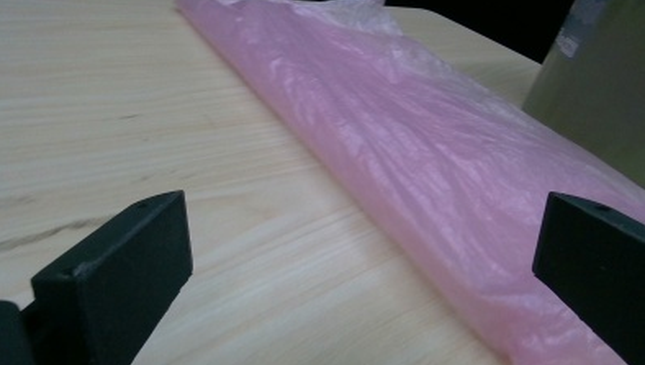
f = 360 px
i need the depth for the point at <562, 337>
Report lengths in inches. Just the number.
6.1
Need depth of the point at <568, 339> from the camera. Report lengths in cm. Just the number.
15.5
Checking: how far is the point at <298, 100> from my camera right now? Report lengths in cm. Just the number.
25.7
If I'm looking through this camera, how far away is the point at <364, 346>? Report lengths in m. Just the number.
0.143
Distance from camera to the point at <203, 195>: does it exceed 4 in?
yep
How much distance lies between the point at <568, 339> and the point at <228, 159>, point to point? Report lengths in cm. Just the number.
19.3
